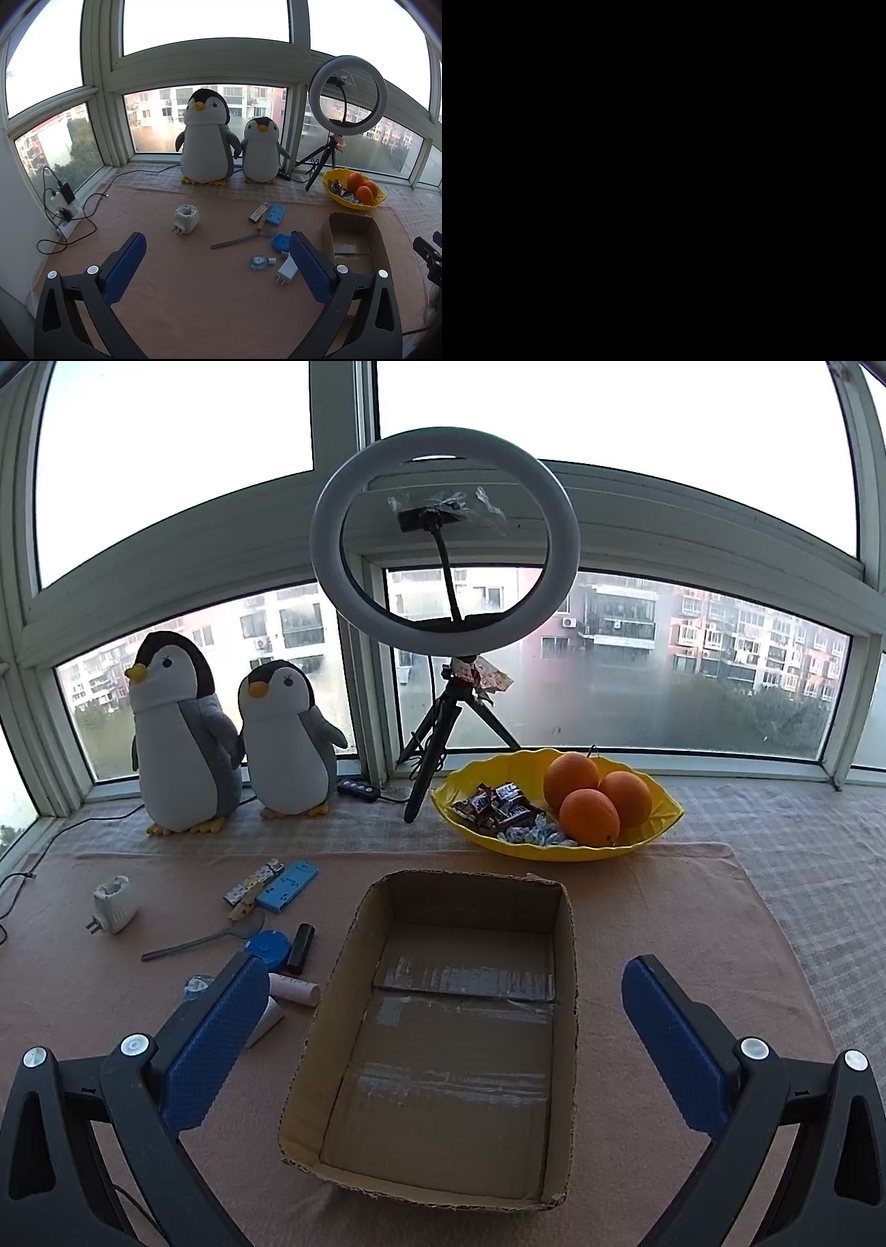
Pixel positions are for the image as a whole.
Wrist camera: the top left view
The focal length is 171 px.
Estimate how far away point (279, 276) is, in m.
0.294
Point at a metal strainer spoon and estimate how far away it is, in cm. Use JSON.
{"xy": [243, 239], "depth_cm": 38.4}
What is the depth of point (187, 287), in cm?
29.2
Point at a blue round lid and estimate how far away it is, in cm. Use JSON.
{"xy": [280, 242], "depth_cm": 35.8}
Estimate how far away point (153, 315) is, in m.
0.236
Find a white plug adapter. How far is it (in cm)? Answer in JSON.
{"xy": [186, 218], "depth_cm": 38.0}
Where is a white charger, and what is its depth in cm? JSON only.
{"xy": [285, 271], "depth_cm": 28.8}
